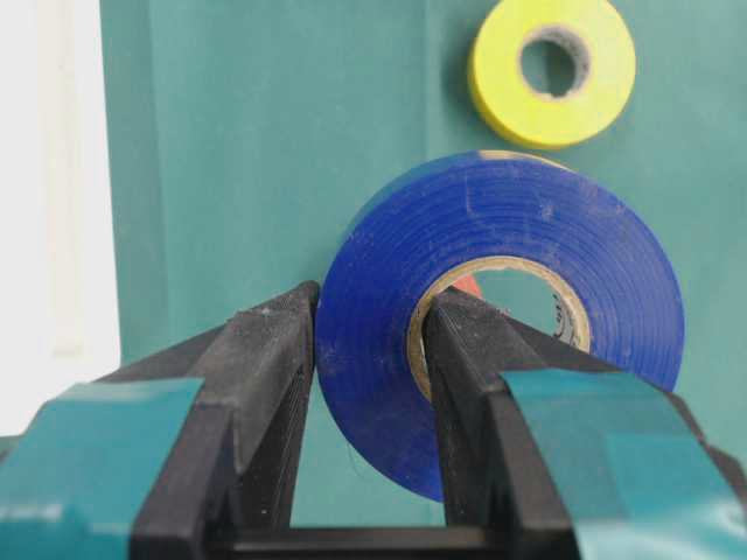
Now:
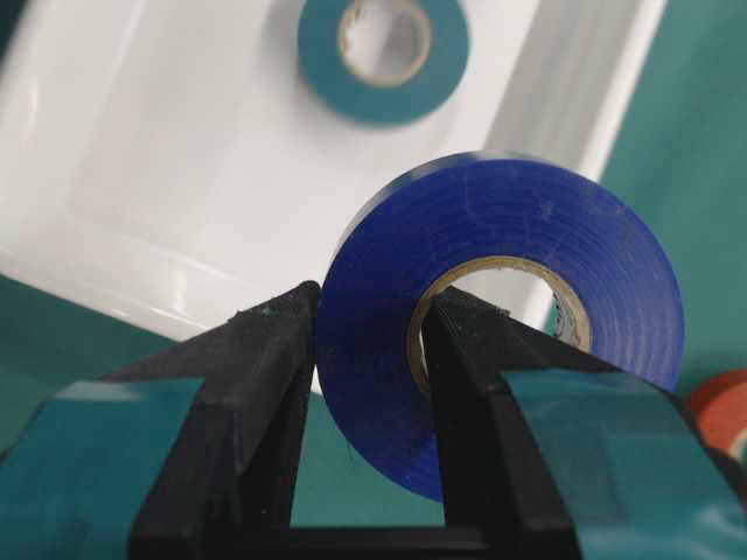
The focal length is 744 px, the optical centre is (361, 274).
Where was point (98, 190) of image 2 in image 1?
out of view
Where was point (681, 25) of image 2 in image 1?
out of view
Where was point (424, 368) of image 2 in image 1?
moved
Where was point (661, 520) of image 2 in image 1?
on the gripper
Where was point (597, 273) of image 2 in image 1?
moved
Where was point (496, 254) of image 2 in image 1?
moved
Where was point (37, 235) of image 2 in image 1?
out of view
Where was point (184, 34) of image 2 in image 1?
out of view
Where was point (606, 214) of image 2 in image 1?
moved
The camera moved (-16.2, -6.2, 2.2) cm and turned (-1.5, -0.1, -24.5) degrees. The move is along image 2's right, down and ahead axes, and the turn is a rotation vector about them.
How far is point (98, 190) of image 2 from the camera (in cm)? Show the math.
Same point in image 1: out of view, so can't triangulate
Depth by eye ≈ 31.3 cm
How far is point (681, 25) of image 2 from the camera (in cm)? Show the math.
Same point in image 1: out of view, so can't triangulate
Depth by eye ≈ 32.4 cm
